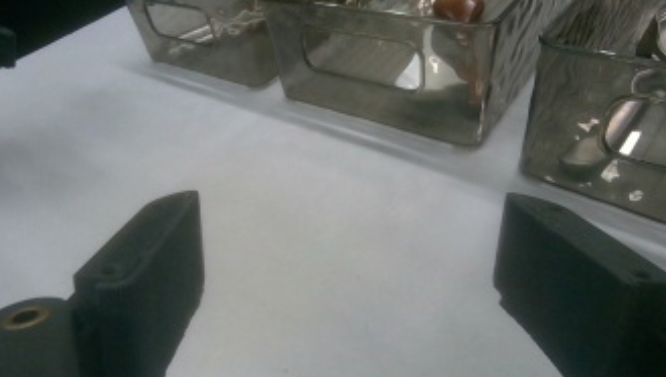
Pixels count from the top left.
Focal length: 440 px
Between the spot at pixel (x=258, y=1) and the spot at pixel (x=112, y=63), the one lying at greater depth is the spot at pixel (x=112, y=63).
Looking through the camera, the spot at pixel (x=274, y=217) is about 244 mm away.
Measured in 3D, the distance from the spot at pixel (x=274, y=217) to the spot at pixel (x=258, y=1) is 142 mm.
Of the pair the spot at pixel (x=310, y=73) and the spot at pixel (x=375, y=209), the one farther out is the spot at pixel (x=310, y=73).
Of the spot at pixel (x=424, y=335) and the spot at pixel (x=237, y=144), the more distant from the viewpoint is the spot at pixel (x=237, y=144).
